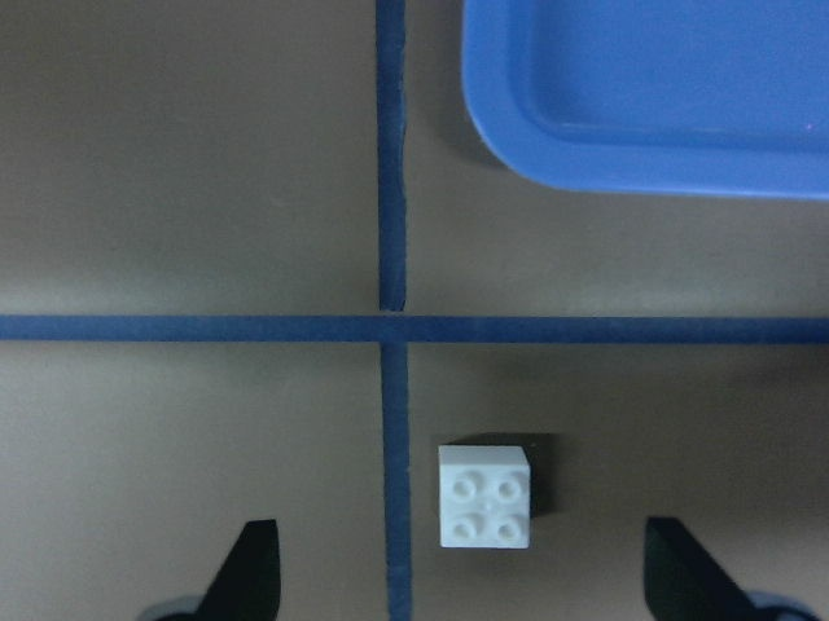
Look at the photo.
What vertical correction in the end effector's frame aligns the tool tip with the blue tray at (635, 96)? up 12.7 centimeters
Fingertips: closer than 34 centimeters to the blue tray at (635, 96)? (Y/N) Y
